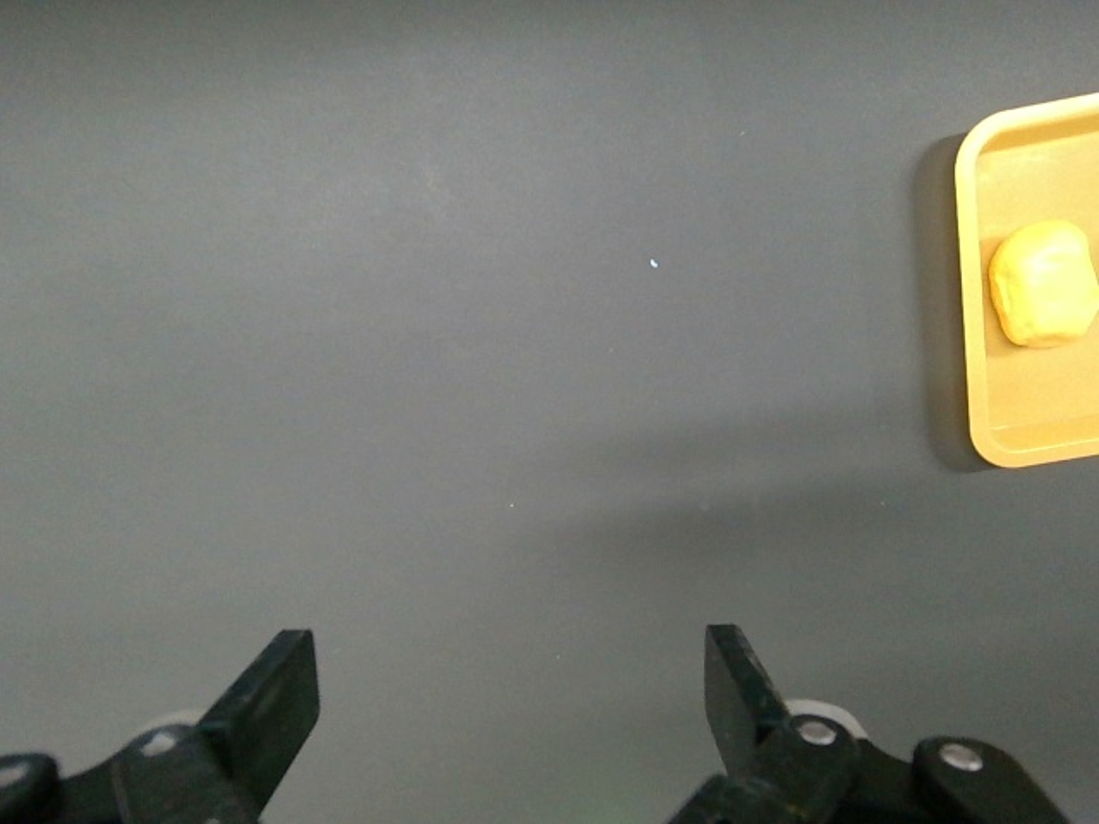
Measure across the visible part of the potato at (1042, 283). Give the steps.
True size: about 8.9 cm
Edge pixels: (1027, 225), (1059, 343)
Apparent size = sqrt((1059 - 1027)^2 + (343 - 225)^2) = 122 px
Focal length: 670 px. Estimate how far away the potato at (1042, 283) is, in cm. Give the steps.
Distance = focal length * true size / apparent size = 670 * 8.9 / 122 = 48.9 cm
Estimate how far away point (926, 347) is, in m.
0.525
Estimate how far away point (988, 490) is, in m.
0.547
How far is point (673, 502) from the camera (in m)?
0.553
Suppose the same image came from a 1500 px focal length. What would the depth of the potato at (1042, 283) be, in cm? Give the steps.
Distance = focal length * true size / apparent size = 1500 * 8.9 / 122 = 109.4 cm
